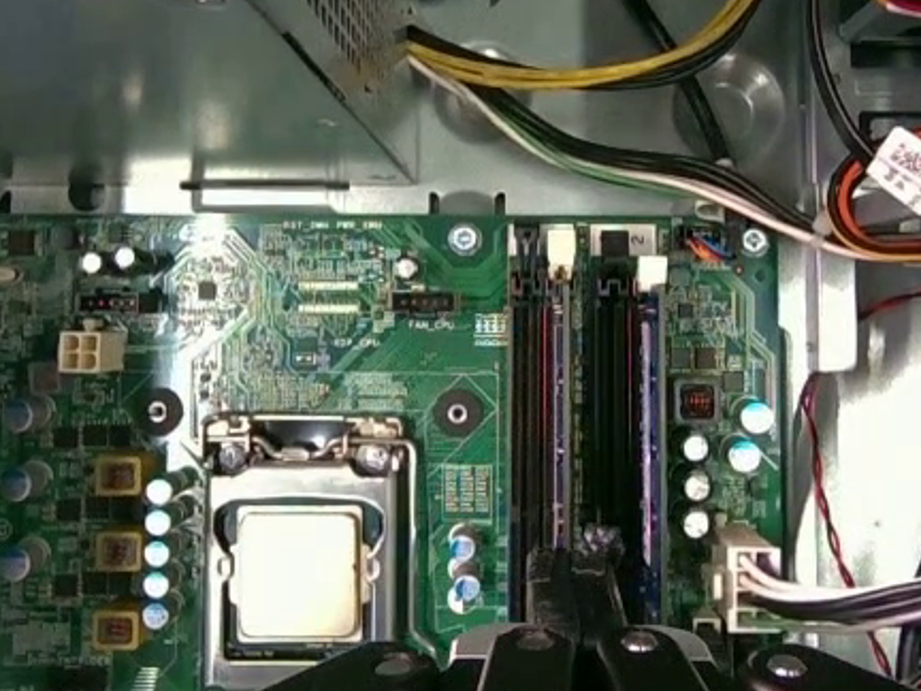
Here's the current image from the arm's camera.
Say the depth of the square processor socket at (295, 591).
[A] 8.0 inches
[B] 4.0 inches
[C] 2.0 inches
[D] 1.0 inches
A
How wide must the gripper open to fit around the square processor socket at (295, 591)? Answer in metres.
0.031 metres
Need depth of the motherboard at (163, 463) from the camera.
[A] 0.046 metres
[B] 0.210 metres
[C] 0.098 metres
B
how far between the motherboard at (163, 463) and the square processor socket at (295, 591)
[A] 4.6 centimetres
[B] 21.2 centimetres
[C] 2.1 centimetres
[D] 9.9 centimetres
A
